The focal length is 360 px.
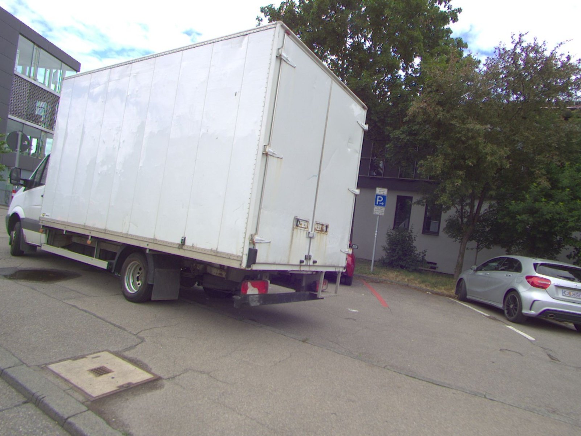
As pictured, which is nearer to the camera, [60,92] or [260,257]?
[260,257]

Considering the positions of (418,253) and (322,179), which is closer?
(322,179)

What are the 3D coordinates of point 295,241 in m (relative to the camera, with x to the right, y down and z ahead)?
(0.07, 0.28, 4.40)

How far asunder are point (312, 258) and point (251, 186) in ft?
4.49

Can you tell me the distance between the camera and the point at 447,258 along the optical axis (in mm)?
16952

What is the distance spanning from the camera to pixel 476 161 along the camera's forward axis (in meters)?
10.1

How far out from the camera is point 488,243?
1390 centimetres

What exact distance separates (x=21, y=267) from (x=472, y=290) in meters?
10.1

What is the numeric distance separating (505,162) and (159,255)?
31.2ft

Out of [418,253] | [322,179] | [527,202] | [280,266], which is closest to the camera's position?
[280,266]

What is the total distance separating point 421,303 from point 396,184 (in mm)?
11136

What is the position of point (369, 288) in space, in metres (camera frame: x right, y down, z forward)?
(2.14, 1.83, 9.49)

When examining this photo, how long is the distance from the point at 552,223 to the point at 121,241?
35.7 feet

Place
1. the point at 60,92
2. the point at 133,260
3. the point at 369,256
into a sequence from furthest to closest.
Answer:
1. the point at 369,256
2. the point at 60,92
3. the point at 133,260

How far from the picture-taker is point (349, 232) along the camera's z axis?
18.1 ft

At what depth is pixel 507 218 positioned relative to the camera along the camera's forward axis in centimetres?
1043

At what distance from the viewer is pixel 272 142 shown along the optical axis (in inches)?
154

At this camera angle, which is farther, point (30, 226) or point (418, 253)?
point (418, 253)

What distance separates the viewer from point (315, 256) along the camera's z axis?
4.80 metres

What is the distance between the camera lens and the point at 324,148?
4.71 m

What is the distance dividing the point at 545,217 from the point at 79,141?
11.1 metres

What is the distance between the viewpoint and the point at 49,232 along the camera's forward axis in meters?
6.73

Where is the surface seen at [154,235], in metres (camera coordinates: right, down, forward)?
(-1.74, 0.22, 4.71)
